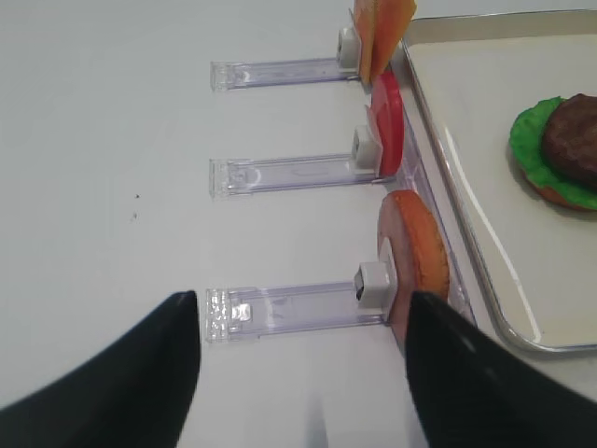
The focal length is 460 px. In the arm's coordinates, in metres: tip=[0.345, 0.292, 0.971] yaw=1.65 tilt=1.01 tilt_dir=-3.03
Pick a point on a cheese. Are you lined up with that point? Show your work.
Cheese: pixel (382, 27)
Going straight down, the gripper lands at: (316, 442)
Offset right in the image ≈ 0.072 m
Offset up in the image ≈ 0.329 m
Image right, in the arm's axes = (cos(yaw), sin(yaw)) = (cos(1.65), sin(1.65)) = (-0.079, 0.997)
Image up, in the arm's axes = (-sin(yaw), cos(yaw)) = (-0.997, -0.079)
Move = offset right × image right + offset up × image up = 0.072 × (-0.079, 0.997) + 0.329 × (-0.997, -0.079) = (-0.334, 0.046) m
Goal = tip + move = (0.345, 0.292) + (-0.334, 0.046) = (0.011, 0.338) m
Distance to move = √((-0.334)² + 0.046²) = 0.337 m
Lined up (within 0.02 m)? 0.337 ≥ 0.02, so no
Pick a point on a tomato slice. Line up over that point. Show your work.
Tomato slice: pixel (388, 135)
Going straight down, the gripper lands at: (316, 442)
Offset right in the image ≈ 0.063 m
Offset up in the image ≈ 0.204 m
Image right, in the arm's axes = (cos(yaw), sin(yaw)) = (cos(1.65), sin(1.65)) = (-0.079, 0.997)
Image up, in the arm's axes = (-sin(yaw), cos(yaw)) = (-0.997, -0.079)
Move = offset right × image right + offset up × image up = 0.063 × (-0.079, 0.997) + 0.204 × (-0.997, -0.079) = (-0.208, 0.047) m
Goal = tip + move = (0.345, 0.292) + (-0.208, 0.047) = (0.137, 0.339) m
Distance to move = √((-0.208)² + 0.047²) = 0.213 m
Already lined up (within 0.02 m)? 0.213 ≥ 0.02, so no
